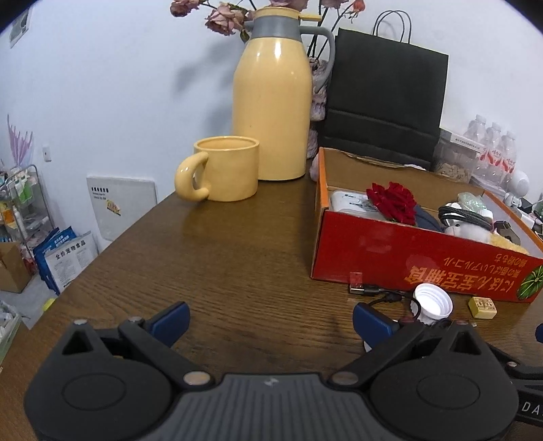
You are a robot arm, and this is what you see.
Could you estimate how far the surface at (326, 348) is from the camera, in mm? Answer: I'd say 167 mm.
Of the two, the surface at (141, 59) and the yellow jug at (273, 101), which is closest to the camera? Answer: That's the yellow jug at (273, 101).
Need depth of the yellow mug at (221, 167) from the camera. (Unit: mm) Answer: 317 mm from the camera.
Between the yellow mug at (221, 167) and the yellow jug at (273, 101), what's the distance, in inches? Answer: 5.6 in
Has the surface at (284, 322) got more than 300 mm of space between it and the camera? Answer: no
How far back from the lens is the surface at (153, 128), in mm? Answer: Maybe 700 mm.
